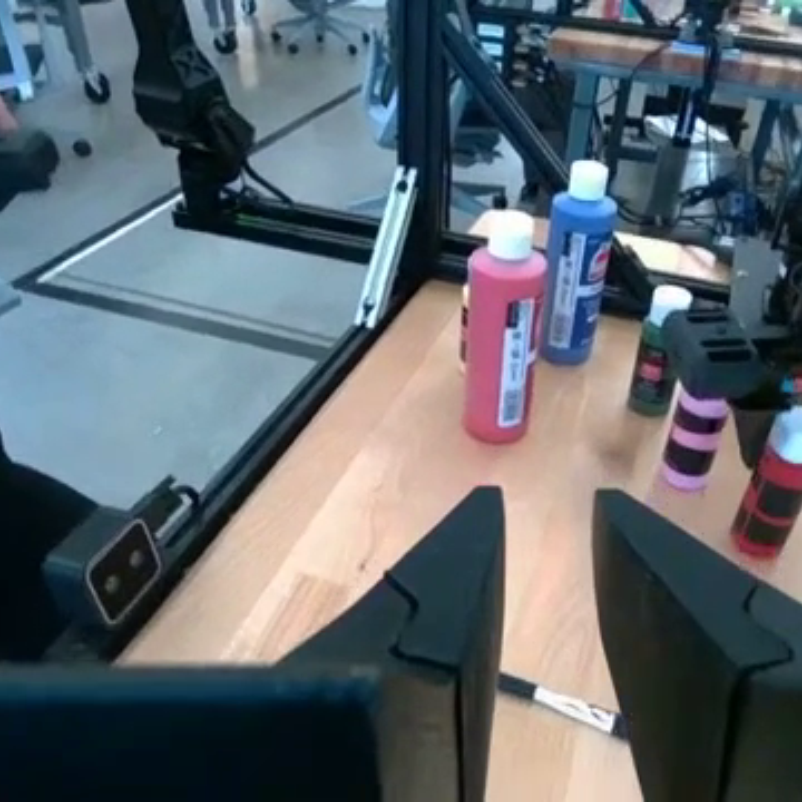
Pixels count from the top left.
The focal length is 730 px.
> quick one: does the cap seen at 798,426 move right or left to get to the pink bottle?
left
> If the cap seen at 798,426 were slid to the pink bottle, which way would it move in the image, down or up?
up
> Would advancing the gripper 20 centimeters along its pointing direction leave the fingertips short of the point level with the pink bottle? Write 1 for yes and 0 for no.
1
